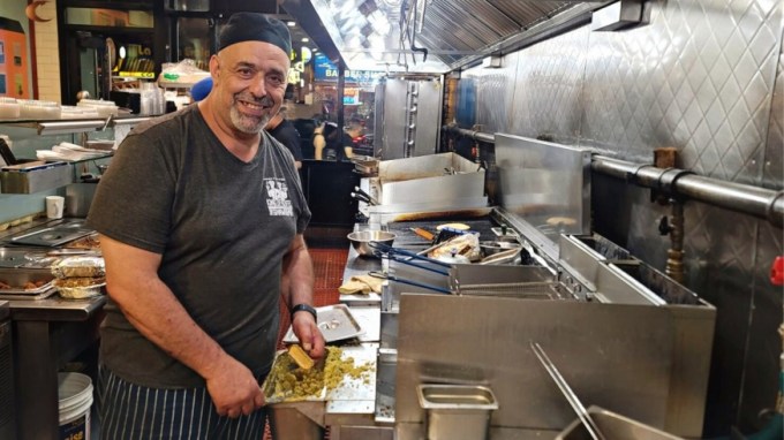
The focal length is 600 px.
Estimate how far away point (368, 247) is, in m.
3.422
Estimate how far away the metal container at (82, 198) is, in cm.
420.7
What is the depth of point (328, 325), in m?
2.293
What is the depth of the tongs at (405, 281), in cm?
257.3
